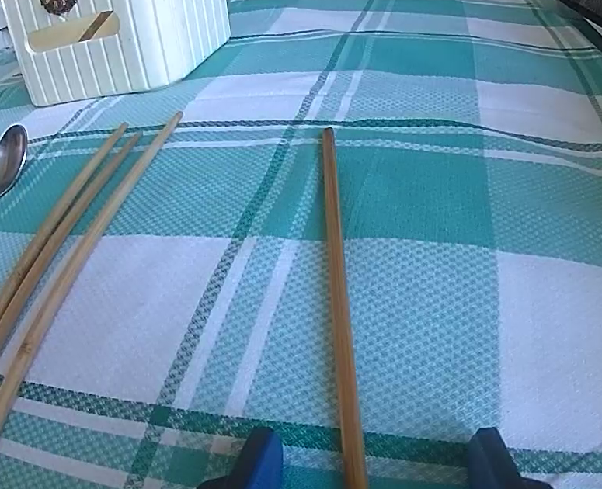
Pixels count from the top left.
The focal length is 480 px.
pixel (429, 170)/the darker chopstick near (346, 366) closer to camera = the darker chopstick near (346, 366)
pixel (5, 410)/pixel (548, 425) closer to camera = pixel (548, 425)
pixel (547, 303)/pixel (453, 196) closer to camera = pixel (547, 303)
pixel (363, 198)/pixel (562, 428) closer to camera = pixel (562, 428)
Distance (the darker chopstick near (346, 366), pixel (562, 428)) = 2.6 in
